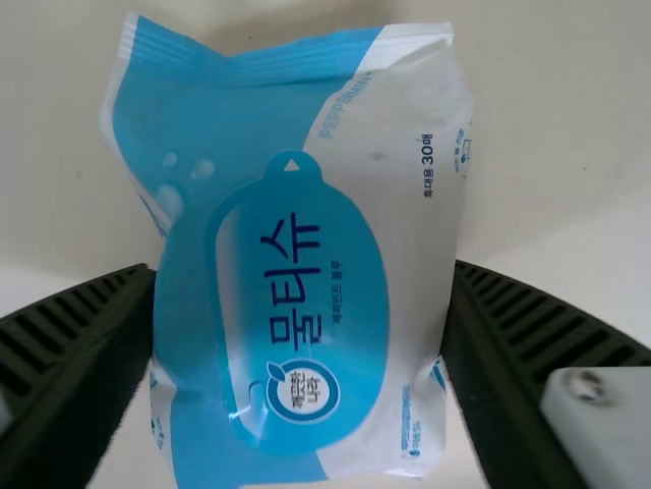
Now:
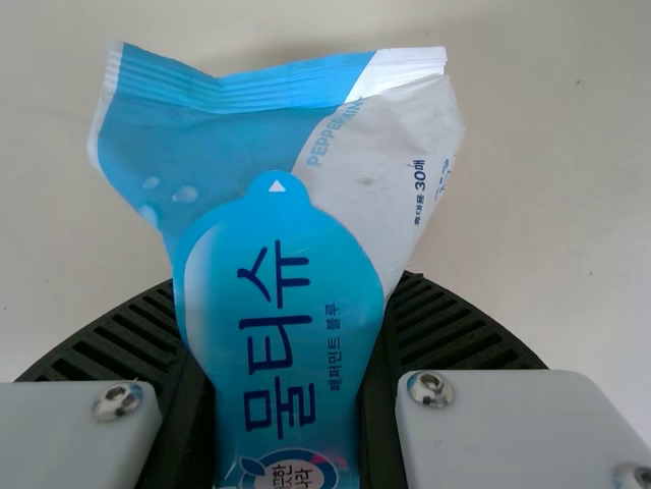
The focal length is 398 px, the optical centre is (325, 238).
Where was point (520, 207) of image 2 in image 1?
[519, 81]
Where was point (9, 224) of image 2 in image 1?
out of view
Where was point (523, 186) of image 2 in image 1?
[528, 54]
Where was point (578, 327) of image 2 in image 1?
[554, 228]
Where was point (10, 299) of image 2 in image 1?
out of view
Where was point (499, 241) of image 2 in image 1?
[486, 123]
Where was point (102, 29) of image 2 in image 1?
out of view
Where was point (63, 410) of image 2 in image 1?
out of view
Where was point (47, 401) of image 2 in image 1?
out of view
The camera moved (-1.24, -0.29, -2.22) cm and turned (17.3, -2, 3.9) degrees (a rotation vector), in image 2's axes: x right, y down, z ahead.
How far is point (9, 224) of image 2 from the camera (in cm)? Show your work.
Same point in image 1: out of view, so can't triangulate
Depth by eye ≈ 15.0 cm
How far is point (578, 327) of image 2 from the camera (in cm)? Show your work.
Same point in image 1: (554, 228)
Lens distortion: small
Without the rotation = (554, 228) rotated by (-17.3, 2, -3.9) degrees = (584, 335)
Parallax in y = 335 − 327 = 8 px, too small to triangulate
Depth by eye ≈ 15.4 cm
